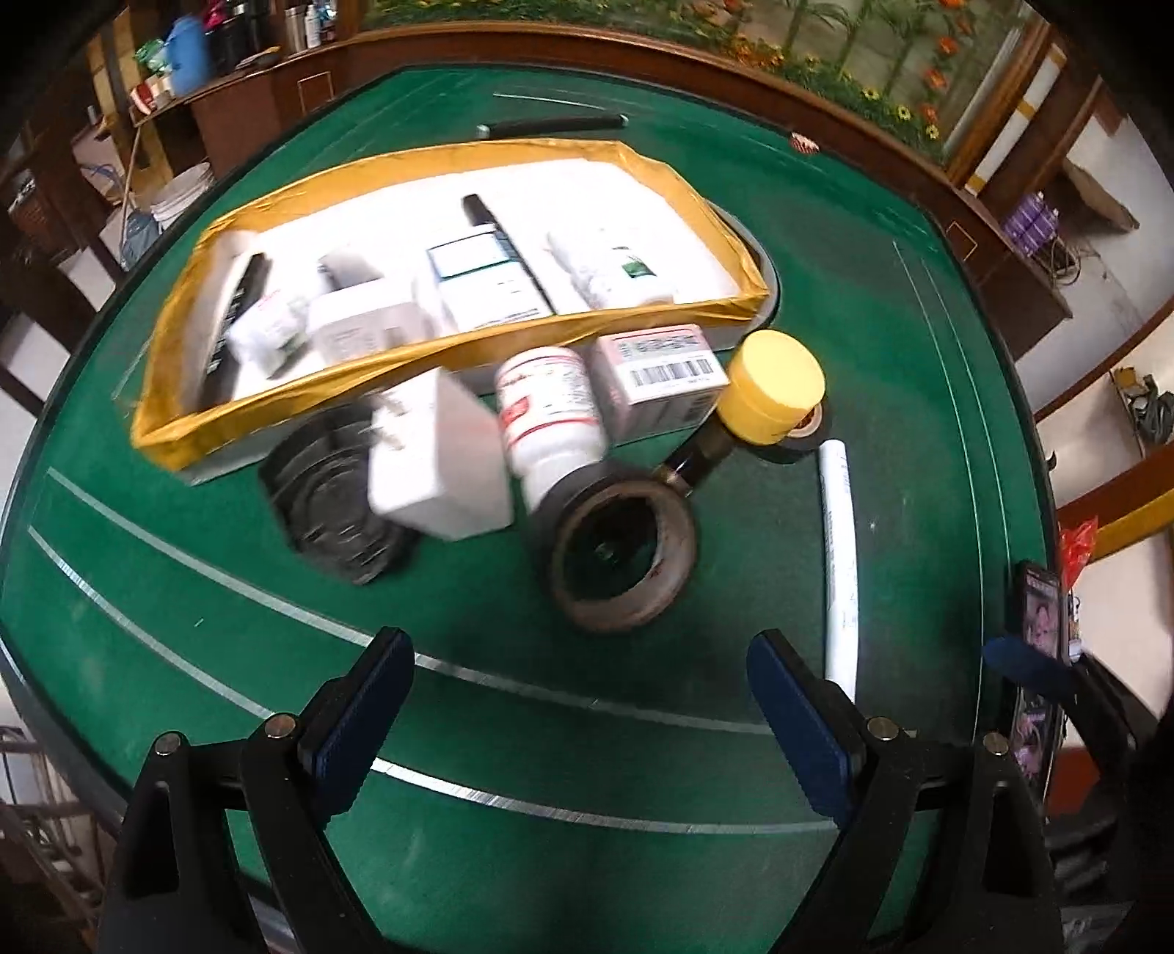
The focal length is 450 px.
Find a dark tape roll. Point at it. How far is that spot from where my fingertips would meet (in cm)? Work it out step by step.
Where the fingertips would meet: at (578, 623), depth ≈ 13.1 cm
Dark tape roll: at (613, 534), depth ≈ 15.4 cm
Forward = object depth - fingertip depth = 15.4 - 13.1 = 2.3 cm
Right of the fingertips ≈ 1.2 cm
Down from the fingertips ≈ -2.5 cm
Straight-line distance = sqrt(forward^2 + right^2 + down^2) = sqrt(2.3^2 + 1.2^2 + (-2.5)^2) = 3.6 cm
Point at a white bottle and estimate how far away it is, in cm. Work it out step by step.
Pixel: (552, 432)
Edge pixels: (503, 439), (597, 410)
Size in the image = sqrt((597 - 503)^2 + (439 - 410)^2) = 98 px
True size ≈ 3.4 cm
Depth = focal length * true size / size in the image = 450 * 3.4 / 98 = 15.6 cm
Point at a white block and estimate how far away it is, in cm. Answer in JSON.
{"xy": [438, 461], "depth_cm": 11.8}
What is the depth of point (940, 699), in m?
0.16
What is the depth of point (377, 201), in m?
0.22
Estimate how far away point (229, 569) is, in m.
0.14
